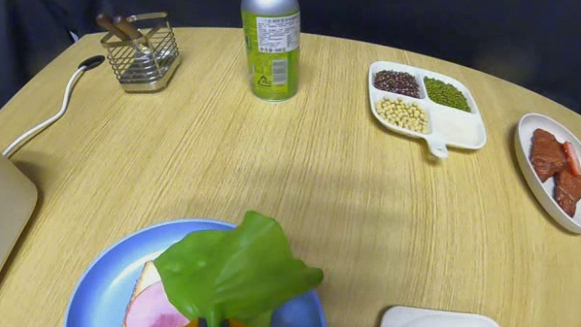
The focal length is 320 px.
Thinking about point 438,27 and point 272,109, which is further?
point 438,27

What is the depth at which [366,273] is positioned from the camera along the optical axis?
0.26 m

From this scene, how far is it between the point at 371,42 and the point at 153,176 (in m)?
0.50

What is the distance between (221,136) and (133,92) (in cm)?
18.4

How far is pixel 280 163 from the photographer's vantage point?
0.33 metres

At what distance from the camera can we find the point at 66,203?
0.29 m

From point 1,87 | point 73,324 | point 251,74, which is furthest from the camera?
point 1,87

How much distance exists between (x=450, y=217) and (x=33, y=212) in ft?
1.51

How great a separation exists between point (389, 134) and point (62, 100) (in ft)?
1.64

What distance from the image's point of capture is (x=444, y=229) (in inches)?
11.14

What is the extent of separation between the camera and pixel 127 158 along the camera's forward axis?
0.34 metres

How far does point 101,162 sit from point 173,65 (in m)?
0.21

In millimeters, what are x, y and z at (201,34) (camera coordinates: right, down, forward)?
(-153, -286, 545)

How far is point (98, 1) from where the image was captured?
2.308 ft

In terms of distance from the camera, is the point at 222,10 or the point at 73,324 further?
the point at 222,10

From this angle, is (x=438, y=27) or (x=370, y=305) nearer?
(x=370, y=305)

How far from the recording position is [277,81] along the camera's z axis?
0.37m

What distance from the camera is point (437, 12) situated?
1.555 feet

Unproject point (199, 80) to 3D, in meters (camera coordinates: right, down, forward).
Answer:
(-0.126, -0.142, 0.437)

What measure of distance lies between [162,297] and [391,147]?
0.945ft

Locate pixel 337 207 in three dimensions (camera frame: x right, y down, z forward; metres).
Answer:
(0.046, 0.046, 0.299)

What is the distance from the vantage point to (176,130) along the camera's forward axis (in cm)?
36.8

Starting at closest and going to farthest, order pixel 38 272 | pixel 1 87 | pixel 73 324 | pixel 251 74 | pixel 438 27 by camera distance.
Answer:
1. pixel 73 324
2. pixel 38 272
3. pixel 251 74
4. pixel 438 27
5. pixel 1 87
